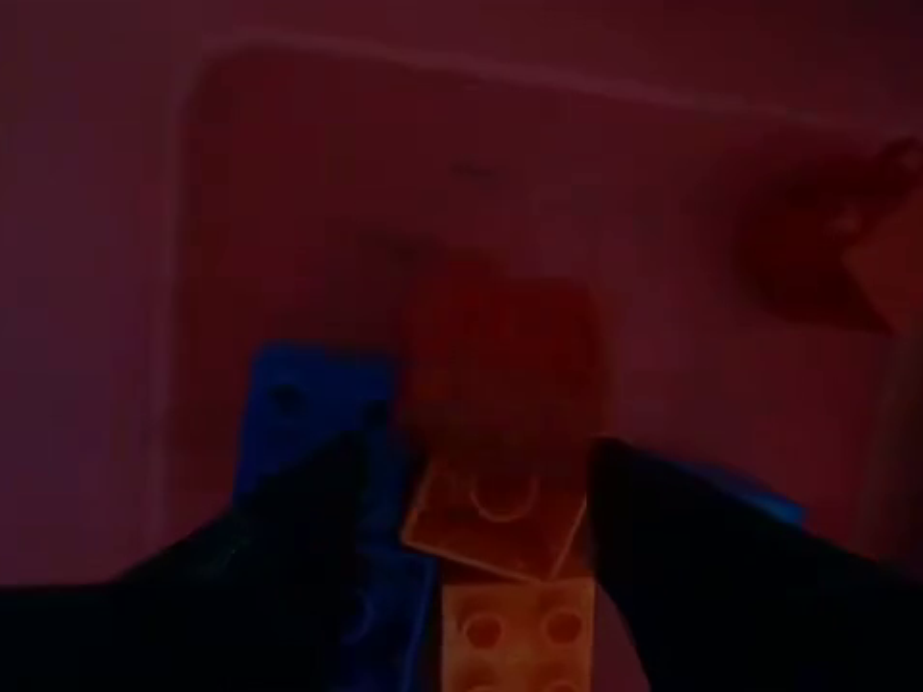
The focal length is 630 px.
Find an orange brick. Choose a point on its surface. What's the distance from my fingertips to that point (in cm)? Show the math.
Where the fingertips would meet: at (484, 455), depth: about 10.9 cm
Orange brick: at (518, 625), depth: about 12.5 cm
Ahead = object depth - fingertip depth = 12.5 - 10.9 = 1.6 cm
Right of the fingertips: about 0.9 cm
Down from the fingertips: about 3.7 cm
Total distance = sqrt(ahead^2 + right^2 + down^2) = sqrt(1.6^2 + 0.9^2 + 3.7^2) = 4.1 cm
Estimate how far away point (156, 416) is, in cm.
13.5
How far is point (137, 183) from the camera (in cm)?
12.7
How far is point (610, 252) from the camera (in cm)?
13.7
